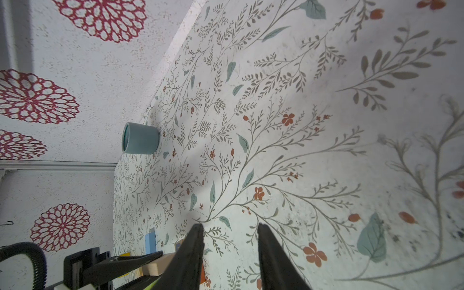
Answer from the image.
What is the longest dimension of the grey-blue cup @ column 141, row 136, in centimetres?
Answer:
10.5cm end to end.
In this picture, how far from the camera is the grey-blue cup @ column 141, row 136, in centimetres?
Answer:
Around 41.0cm.
